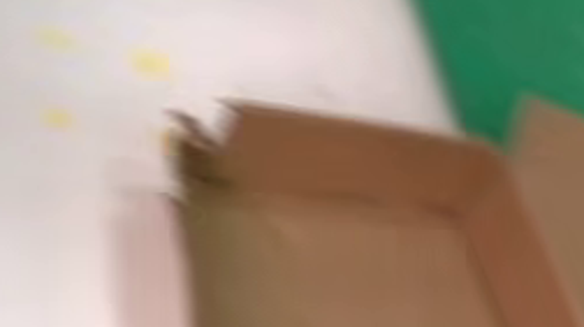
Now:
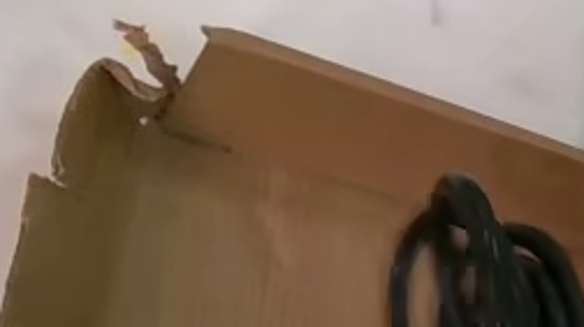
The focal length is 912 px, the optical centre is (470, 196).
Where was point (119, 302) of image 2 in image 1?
[214, 275]
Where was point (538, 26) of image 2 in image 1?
[384, 88]
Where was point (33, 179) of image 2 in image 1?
[168, 195]
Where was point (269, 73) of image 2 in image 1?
[264, 120]
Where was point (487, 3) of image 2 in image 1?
[349, 81]
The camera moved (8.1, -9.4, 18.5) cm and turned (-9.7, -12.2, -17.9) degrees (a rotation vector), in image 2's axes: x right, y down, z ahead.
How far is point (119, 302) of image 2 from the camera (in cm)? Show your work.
Same point in image 1: (214, 275)
Lens distortion: small
With the camera's turn undone = (214, 275) rotated by (9.7, 12.2, 17.9) degrees = (423, 72)
Disparity in x = 423 - 119 = 304 px
Pixels from centre = 423 - 470 = -47 px
Depth = (focal length × move right - pixels from centre × move ahead) / disparity = (912 × 8.1 - (-47) × 18.5) / 304 = (7387.2 - (-869.5)) / 304 = 8256.7 / 304 = 27.2 cm
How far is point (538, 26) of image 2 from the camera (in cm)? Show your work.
Same point in image 1: (384, 88)
Lens distortion: small
With the camera's turn undone = (384, 88) rotated by (9.7, 12.2, 17.9) degrees = (641, -64)
Disparity in x = 641 - 538 = 103 px
Pixels from centre = 641 - 470 = 171 px
Depth = (focal length × move right - pixels from centre × move ahead) / disparity = (912 × 8.1 - 171 × 18.5) / 103 = (7387.2 - 3163.5) / 103 = 4223.7 / 103 = 41.0 cm
